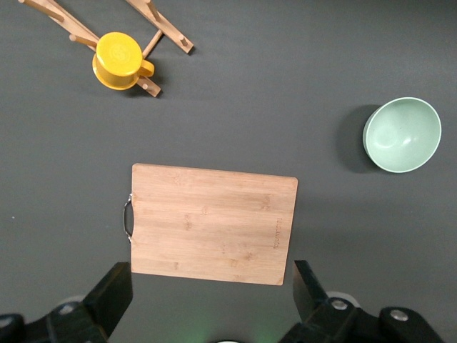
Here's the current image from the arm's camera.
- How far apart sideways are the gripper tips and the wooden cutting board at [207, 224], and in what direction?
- From here, 3.8 cm left.
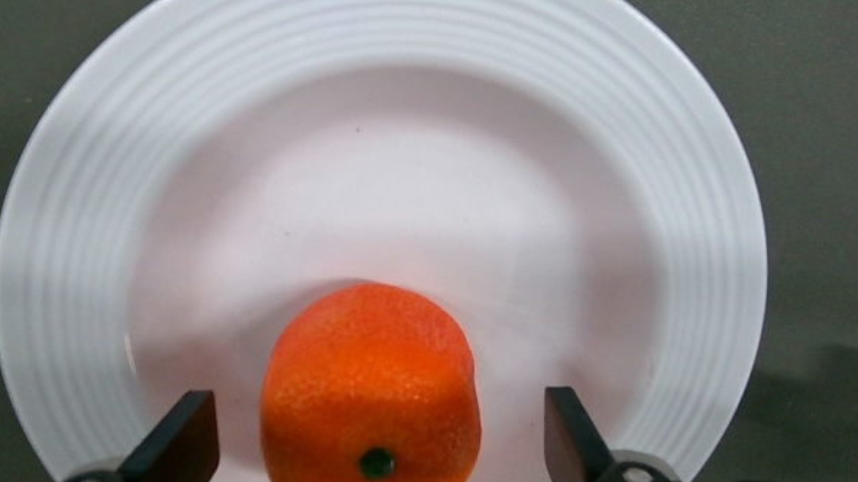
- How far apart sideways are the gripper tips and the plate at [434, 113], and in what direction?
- From here, 1.5 cm right.
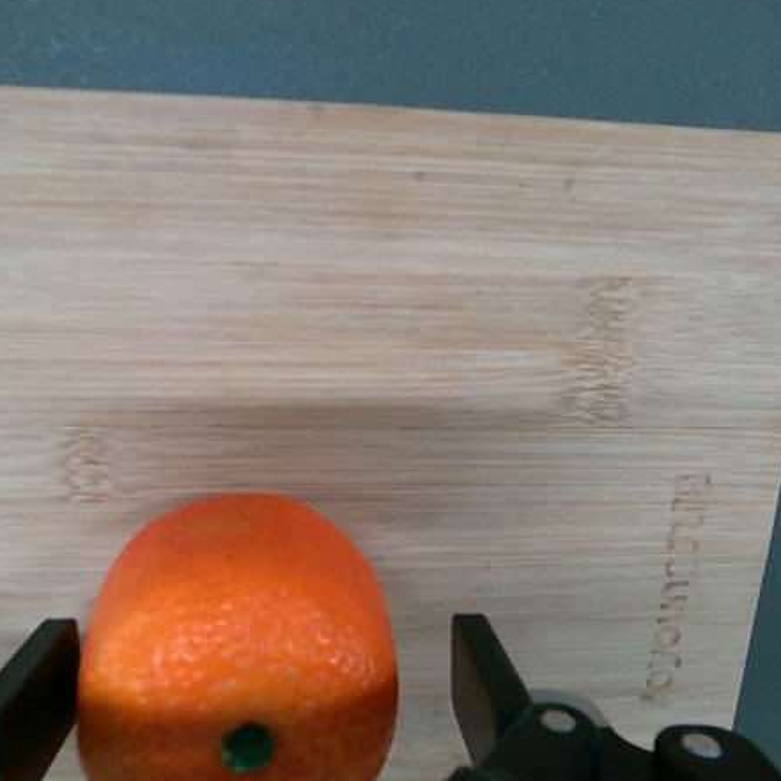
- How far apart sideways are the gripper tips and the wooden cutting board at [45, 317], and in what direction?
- From here, 4.9 cm left.
